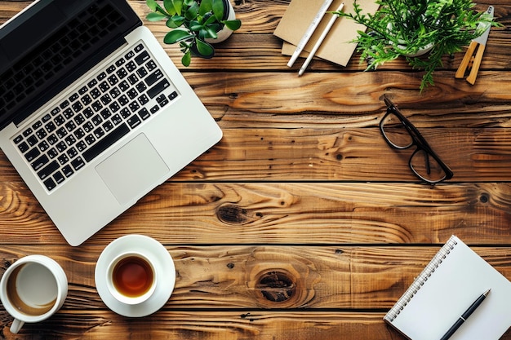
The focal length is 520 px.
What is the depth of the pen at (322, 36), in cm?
110.4
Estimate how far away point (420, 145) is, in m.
1.12
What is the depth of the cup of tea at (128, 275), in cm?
106.8
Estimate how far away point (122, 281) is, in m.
1.07
